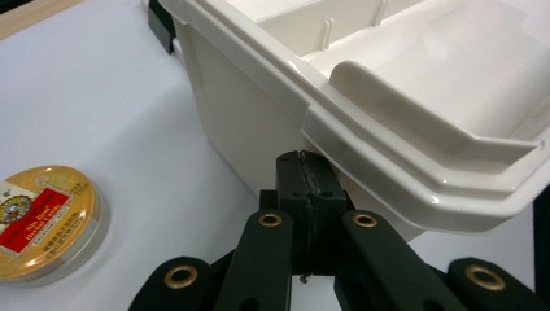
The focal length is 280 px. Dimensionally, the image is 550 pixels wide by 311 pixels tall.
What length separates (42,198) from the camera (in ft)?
0.548

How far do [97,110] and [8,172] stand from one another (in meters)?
0.077

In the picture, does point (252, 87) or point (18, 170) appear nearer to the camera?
point (252, 87)

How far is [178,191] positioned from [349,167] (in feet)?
0.507

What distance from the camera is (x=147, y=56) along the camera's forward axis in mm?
291

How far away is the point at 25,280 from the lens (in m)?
0.149

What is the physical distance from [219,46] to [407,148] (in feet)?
0.270

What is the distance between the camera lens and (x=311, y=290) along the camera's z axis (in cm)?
17.3

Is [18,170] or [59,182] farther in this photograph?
[18,170]

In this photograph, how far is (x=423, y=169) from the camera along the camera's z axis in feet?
0.230

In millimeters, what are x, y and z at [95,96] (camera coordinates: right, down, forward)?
(-163, -54, 253)

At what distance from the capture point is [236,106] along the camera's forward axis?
0.157 meters

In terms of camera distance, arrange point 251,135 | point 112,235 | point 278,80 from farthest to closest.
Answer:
point 112,235 > point 251,135 > point 278,80

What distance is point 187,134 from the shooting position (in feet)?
0.771

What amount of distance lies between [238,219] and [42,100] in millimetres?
209

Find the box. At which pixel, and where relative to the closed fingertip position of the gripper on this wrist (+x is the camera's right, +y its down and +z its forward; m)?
[42, 220], offset (-0.143, 0.030, 0.046)

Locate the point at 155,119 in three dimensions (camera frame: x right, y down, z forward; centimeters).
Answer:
(-10.3, -3.1, 24.1)

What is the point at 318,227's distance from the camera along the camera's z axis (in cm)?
7.7
